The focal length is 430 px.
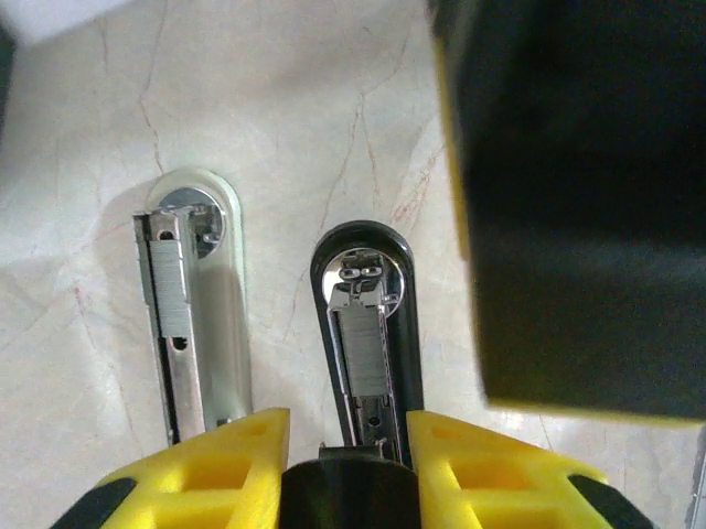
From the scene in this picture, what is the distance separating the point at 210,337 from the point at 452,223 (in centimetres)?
10.9

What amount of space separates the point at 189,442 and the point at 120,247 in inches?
5.10

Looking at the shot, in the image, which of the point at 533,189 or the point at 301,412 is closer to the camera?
the point at 533,189

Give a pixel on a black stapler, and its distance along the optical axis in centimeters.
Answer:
(359, 287), 14.6 centimeters

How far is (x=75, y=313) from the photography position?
0.18 metres

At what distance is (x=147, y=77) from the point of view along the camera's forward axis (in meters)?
0.17

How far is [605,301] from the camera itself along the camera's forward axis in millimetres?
46

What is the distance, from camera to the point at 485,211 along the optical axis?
44mm

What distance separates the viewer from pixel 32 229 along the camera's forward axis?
17.5cm

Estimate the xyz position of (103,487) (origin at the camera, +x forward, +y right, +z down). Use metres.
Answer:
(0.060, -0.034, 0.031)

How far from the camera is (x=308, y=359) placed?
18.7 cm

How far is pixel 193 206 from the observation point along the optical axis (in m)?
0.16

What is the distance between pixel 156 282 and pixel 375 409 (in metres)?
0.09

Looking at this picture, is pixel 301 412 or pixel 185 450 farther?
pixel 301 412

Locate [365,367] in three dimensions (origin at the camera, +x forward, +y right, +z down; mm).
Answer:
(148, 6, 35)

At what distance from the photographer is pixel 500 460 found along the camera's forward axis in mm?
70

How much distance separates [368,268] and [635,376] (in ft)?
0.32

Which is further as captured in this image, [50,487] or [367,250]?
[50,487]
